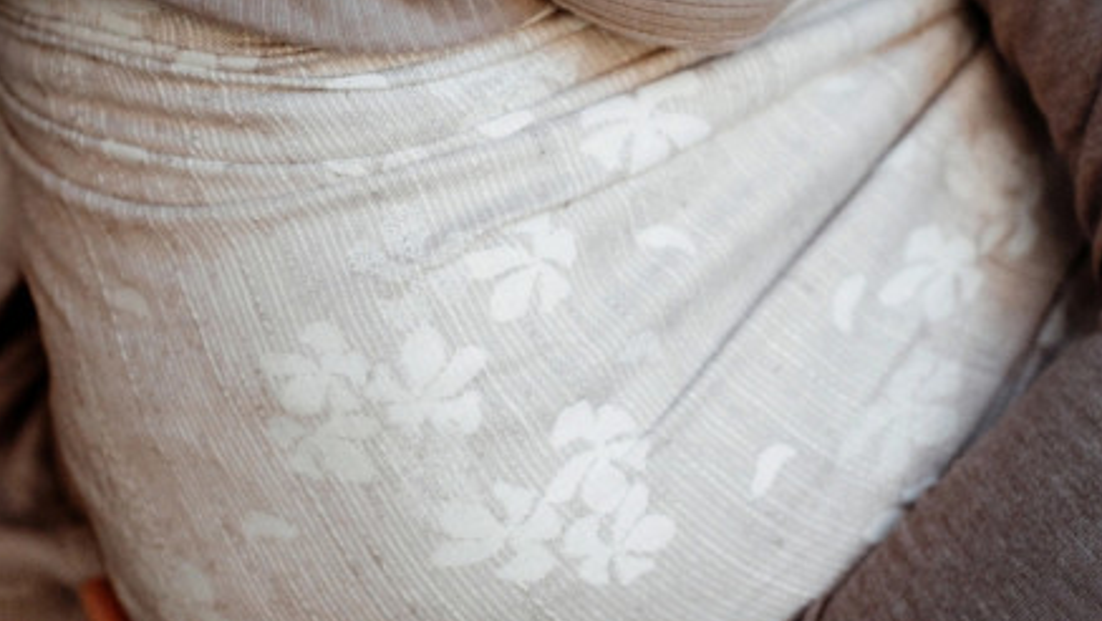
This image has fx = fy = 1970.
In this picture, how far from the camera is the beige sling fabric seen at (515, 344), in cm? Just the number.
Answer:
52.5
